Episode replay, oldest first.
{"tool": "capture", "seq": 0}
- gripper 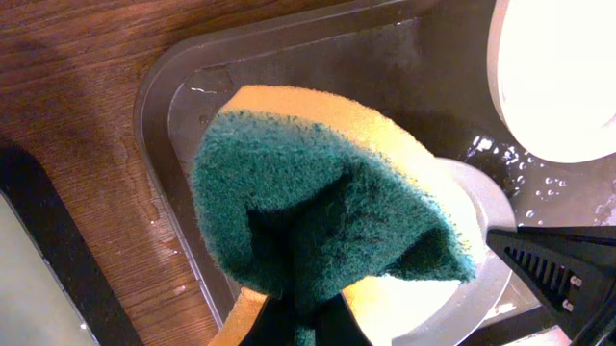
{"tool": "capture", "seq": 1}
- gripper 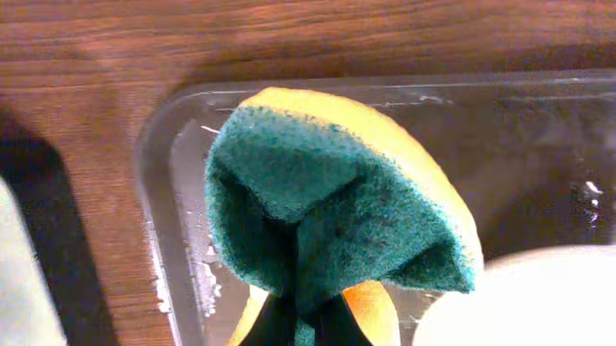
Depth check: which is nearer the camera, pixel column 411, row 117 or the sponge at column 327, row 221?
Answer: sponge at column 327, row 221
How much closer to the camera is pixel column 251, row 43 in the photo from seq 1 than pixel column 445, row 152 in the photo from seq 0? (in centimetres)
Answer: 5.9
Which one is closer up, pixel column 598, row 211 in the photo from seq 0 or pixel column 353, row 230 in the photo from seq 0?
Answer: pixel column 353, row 230 in the photo from seq 0
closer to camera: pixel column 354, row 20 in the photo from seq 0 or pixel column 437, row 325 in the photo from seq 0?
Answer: pixel column 354, row 20 in the photo from seq 0
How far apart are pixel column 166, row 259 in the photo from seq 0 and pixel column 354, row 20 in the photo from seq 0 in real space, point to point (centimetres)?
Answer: 19.0
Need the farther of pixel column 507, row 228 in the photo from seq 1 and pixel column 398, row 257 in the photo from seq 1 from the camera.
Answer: pixel column 507, row 228 in the photo from seq 1
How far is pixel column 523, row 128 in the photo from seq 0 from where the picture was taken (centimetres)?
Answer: 20.9
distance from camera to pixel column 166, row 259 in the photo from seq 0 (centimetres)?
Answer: 20.5
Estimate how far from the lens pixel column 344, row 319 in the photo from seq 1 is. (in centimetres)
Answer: 6.3
